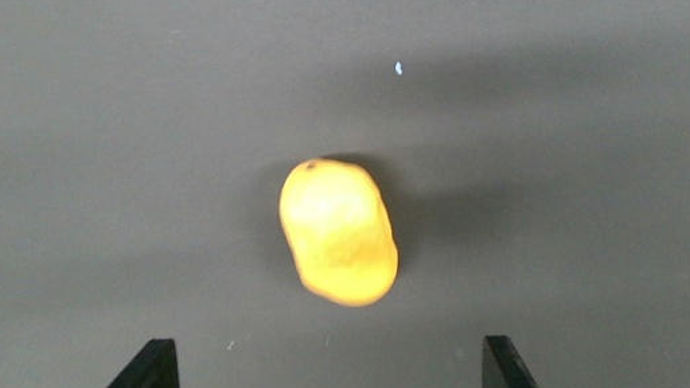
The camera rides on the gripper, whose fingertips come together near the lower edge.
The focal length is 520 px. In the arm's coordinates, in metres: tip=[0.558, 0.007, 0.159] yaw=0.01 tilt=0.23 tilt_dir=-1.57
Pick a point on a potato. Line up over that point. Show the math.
Potato: pixel (338, 231)
Where the gripper would land: (344, 227)
Offset right in the image ~ -0.003 m
Offset up in the image ~ -0.002 m
Image right, in the arm's axes = (cos(yaw), sin(yaw)) = (cos(0.01), sin(0.01)) = (1.000, 0.010)
Image up, in the arm's axes = (-sin(yaw), cos(yaw)) = (-0.010, 1.000)
Move = offset right * image right + offset up * image up = -0.003 * (1.000, 0.010) + (-0.002) * (-0.010, 1.000) = (-0.003, -0.002) m
New position = tip + move = (0.558, 0.007) + (-0.003, -0.002) = (0.555, 0.005) m
Distance to move = sqrt((-0.003)**2 + (-0.002)**2) = 0.004 m
Lined up before the move (within 0.02 m)? 0.004 < 0.02, so yes
